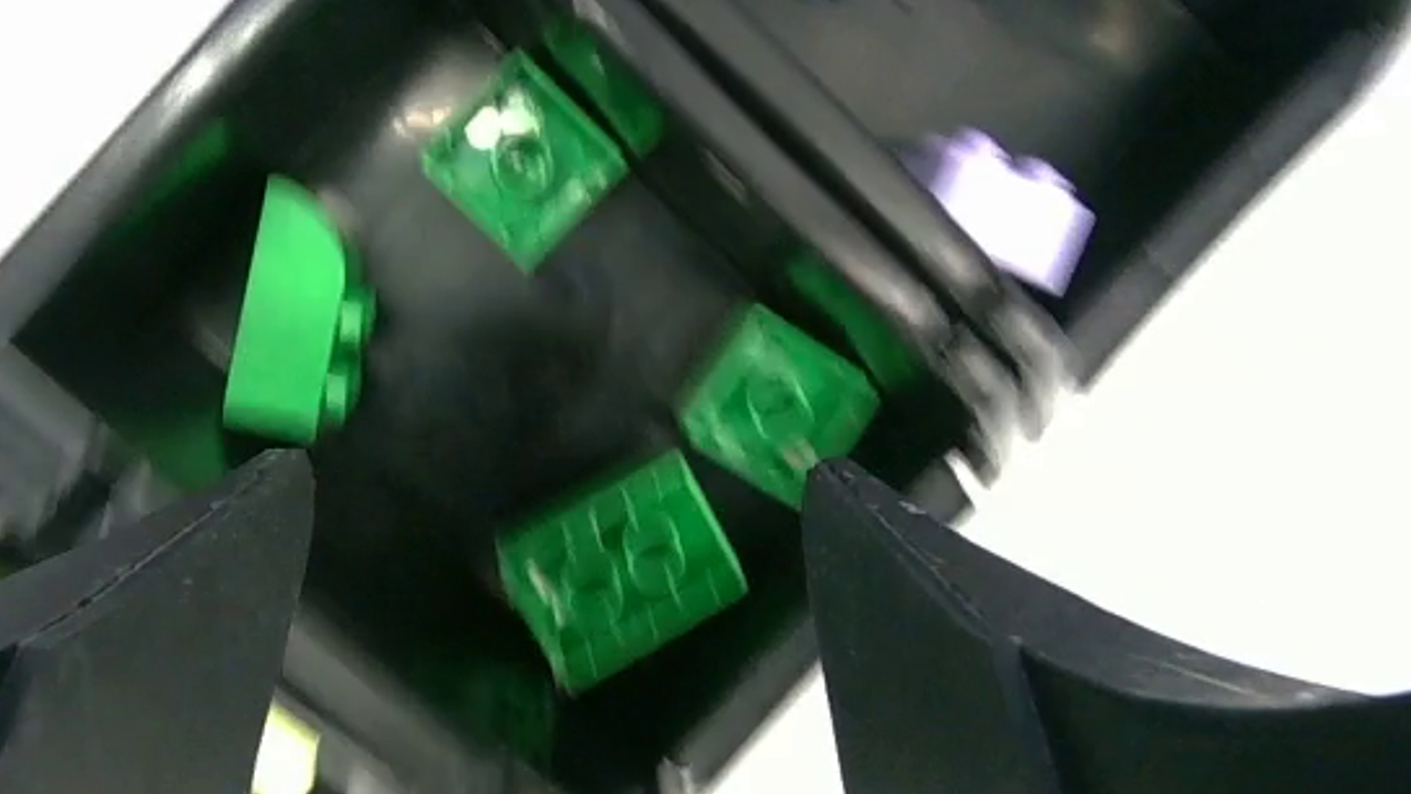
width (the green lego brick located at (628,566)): 47 millimetres.
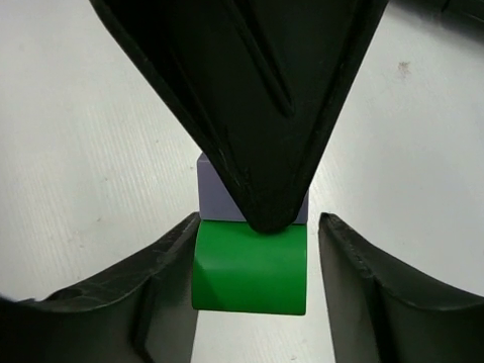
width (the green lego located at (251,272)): 31 millimetres.
